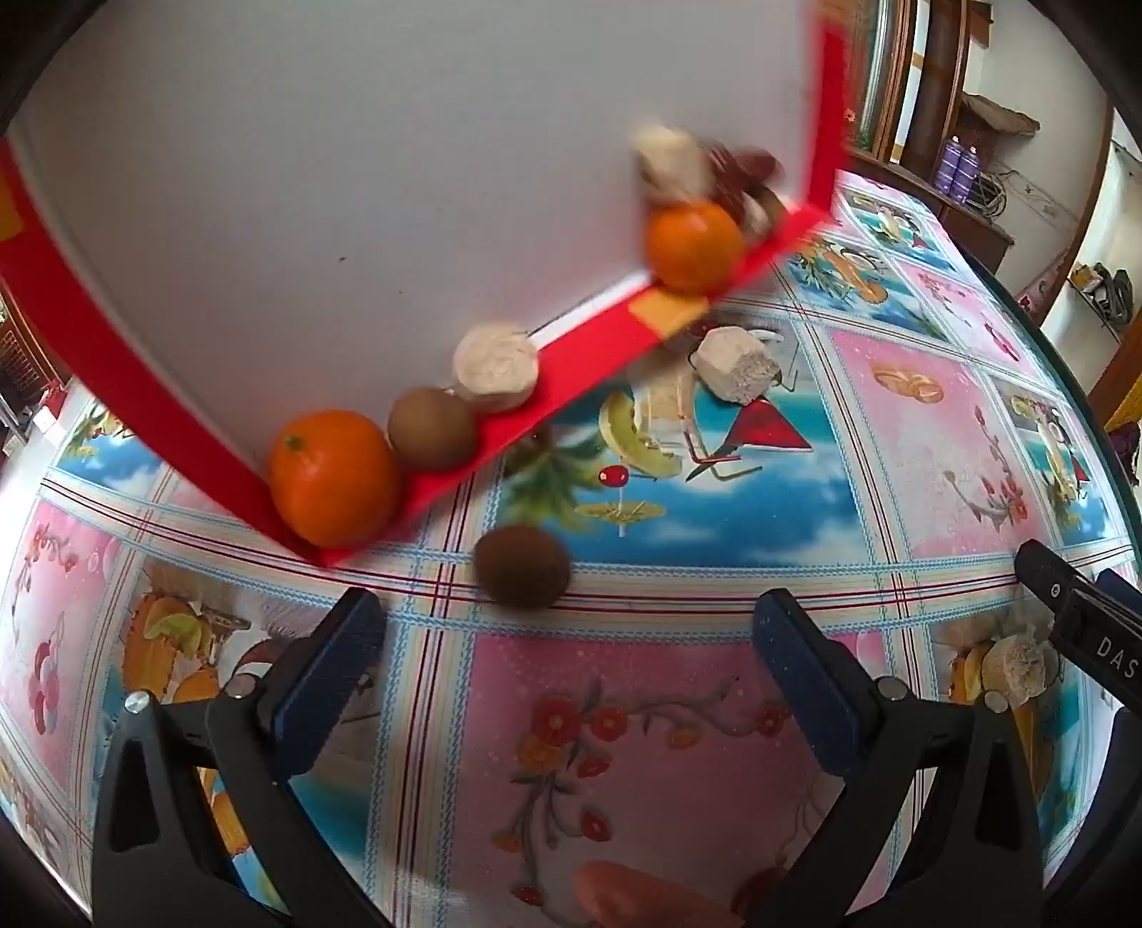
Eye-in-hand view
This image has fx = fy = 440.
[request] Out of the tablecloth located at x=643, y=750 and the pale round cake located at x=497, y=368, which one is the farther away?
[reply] The pale round cake.
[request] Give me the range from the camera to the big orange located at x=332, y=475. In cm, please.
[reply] Approx. 9.5 cm.
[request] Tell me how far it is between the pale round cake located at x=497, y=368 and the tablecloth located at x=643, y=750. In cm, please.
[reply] Approx. 10.6 cm.
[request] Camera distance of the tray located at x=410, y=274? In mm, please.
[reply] Approx. 98 mm.
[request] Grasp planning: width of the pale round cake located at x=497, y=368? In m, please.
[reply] Approx. 0.024 m.
